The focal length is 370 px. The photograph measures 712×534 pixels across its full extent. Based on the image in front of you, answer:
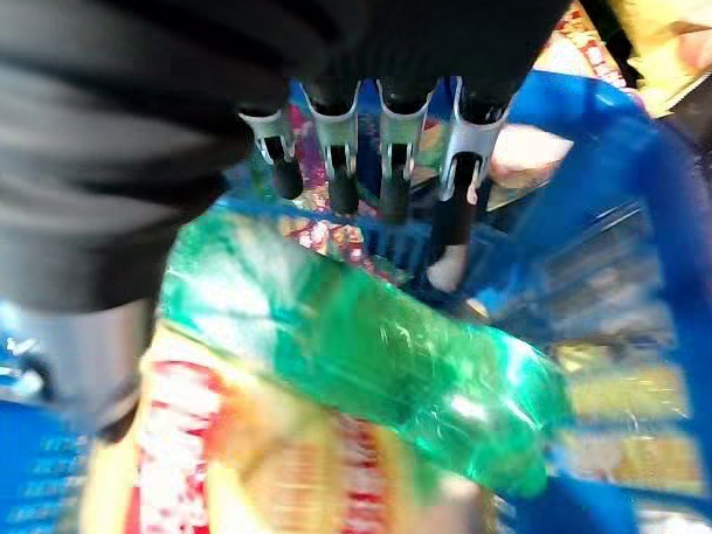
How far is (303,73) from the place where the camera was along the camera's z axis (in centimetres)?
5.7

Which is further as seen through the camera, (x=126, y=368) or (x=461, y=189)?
(x=461, y=189)

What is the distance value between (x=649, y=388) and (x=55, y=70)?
17.5 centimetres

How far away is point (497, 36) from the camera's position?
0.064 metres

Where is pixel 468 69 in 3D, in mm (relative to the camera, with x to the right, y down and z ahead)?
(21, -37, 72)

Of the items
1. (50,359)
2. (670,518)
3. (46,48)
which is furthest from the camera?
(670,518)

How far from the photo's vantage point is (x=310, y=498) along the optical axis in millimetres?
116

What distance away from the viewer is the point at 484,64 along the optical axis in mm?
70

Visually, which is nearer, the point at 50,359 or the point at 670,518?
the point at 50,359

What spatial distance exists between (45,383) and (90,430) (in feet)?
0.055

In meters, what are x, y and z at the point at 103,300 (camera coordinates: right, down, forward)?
(-0.038, 0.005, 0.055)

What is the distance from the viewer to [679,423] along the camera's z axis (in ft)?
0.389

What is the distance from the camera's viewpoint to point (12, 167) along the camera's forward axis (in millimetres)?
41

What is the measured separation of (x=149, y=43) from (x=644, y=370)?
0.559 feet

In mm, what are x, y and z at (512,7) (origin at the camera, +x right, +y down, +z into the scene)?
(23, -39, 58)

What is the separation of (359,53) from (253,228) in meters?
0.076

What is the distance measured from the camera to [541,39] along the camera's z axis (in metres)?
0.067

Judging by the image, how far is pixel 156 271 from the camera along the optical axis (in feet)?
0.194

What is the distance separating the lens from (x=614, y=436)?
0.443 ft

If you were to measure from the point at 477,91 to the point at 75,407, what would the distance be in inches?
4.24

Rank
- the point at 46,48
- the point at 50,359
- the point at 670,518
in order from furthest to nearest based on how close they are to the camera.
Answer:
1. the point at 670,518
2. the point at 50,359
3. the point at 46,48
